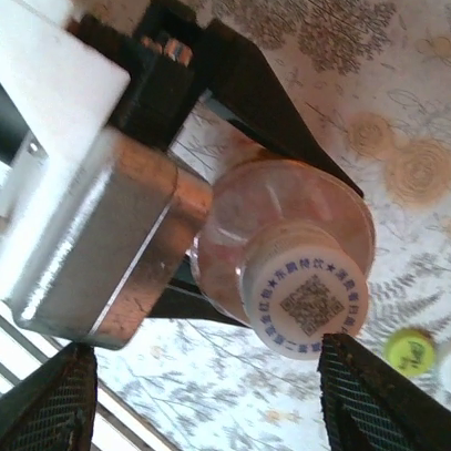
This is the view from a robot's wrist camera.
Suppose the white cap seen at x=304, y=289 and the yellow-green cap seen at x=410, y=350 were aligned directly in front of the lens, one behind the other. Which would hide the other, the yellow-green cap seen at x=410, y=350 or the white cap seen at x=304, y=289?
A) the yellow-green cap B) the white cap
B

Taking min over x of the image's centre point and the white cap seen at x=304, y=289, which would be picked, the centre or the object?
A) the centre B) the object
A

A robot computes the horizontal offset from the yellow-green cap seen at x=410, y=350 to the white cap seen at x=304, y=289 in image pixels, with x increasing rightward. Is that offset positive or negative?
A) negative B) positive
A

